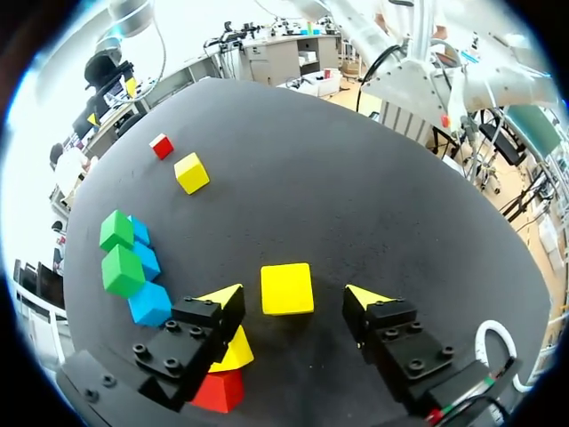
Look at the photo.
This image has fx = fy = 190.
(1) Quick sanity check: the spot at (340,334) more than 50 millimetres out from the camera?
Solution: Yes.
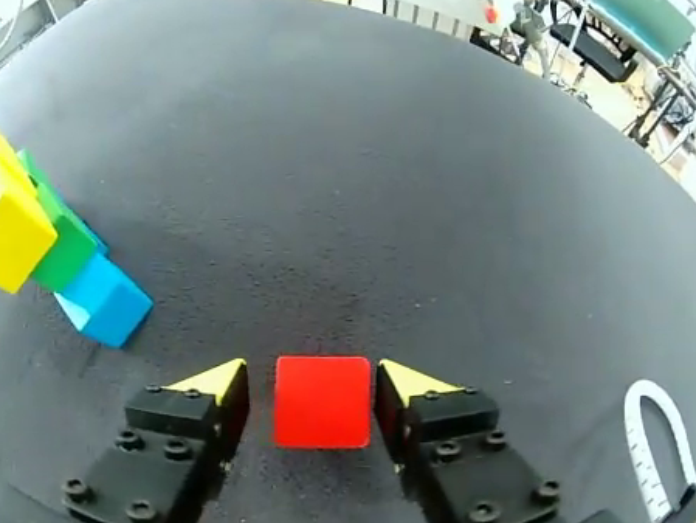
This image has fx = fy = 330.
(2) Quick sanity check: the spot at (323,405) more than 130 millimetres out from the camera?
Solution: No.
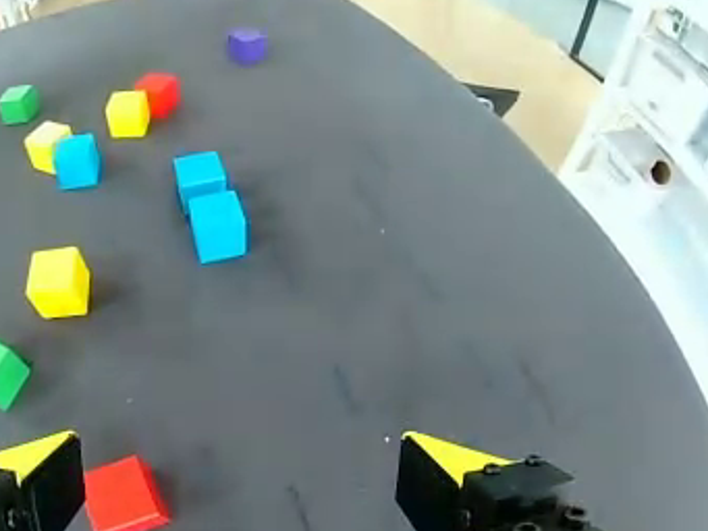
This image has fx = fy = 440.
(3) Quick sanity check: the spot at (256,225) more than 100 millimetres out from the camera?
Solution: Yes.
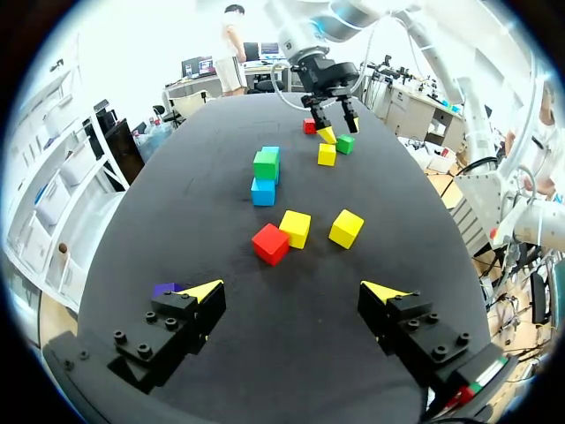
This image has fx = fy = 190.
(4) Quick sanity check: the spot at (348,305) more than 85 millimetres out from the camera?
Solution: Yes.
